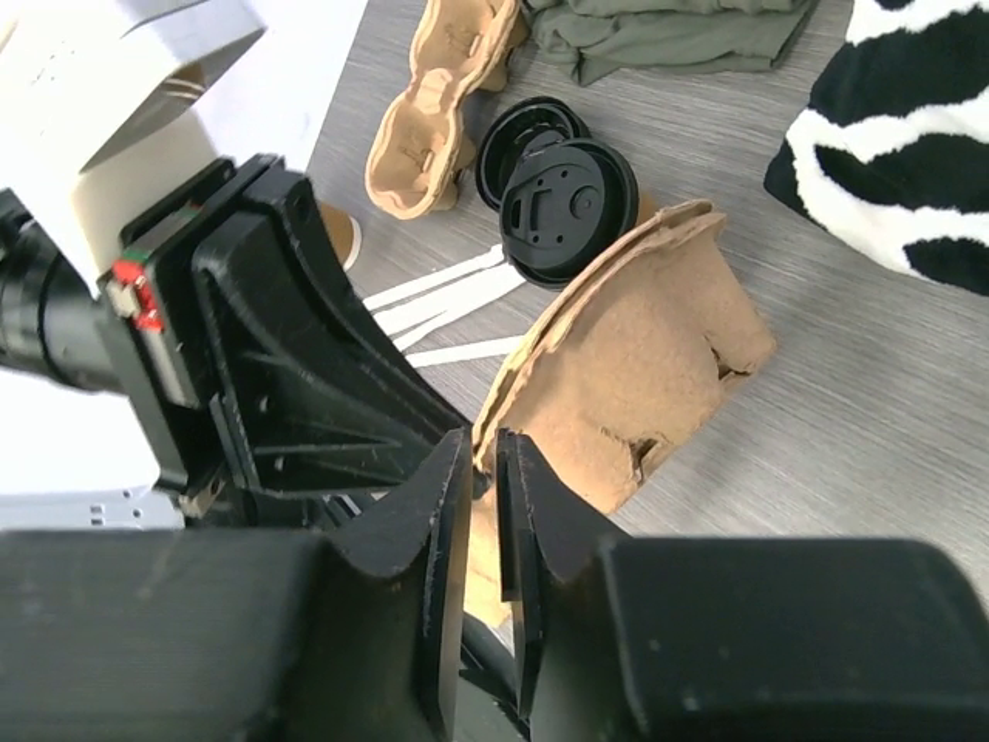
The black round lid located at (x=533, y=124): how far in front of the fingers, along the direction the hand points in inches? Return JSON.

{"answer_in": 13.9}

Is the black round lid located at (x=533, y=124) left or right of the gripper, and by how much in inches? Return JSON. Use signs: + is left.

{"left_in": -1.1}

